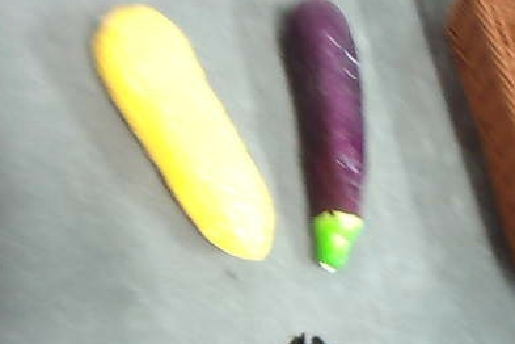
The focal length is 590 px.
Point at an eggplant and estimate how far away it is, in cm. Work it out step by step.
Pixel: (320, 55)
Edge pixels: (301, 138), (364, 128)
Apparent size = √((364 − 301)² + (138 − 128)²) = 64 px
Physical size ≈ 3.8 cm
Distance = focal length × physical size ÷ apparent size = 590 × 3.8 ÷ 64 = 35.0 cm
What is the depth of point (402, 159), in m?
0.394
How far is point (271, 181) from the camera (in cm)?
33.5
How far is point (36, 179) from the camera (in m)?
0.268
